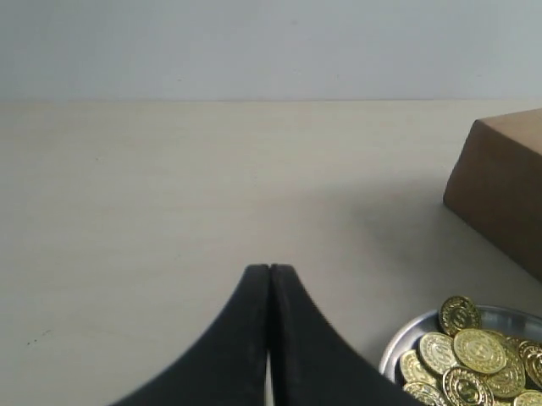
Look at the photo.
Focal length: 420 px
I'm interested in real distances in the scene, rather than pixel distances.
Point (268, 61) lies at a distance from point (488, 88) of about 39.0 centimeters.
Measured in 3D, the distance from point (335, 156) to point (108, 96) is 36.2 centimeters.
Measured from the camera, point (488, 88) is 73.0 centimeters away.
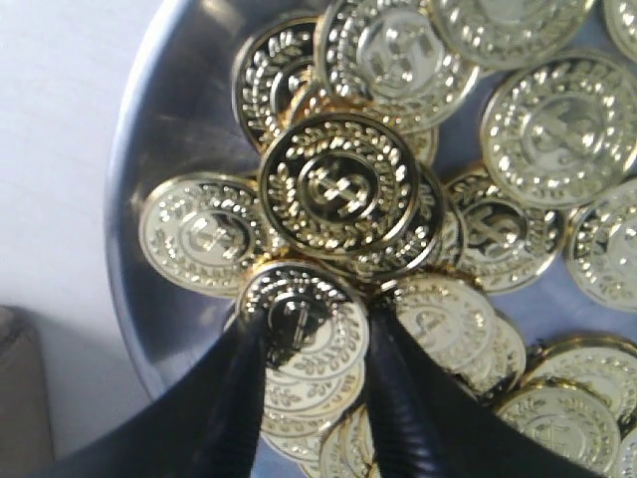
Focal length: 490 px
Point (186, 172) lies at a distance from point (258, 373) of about 4.7 centimeters.
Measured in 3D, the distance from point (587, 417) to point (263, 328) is 8.9 centimeters.
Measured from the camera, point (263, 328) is 10.6 centimeters away.
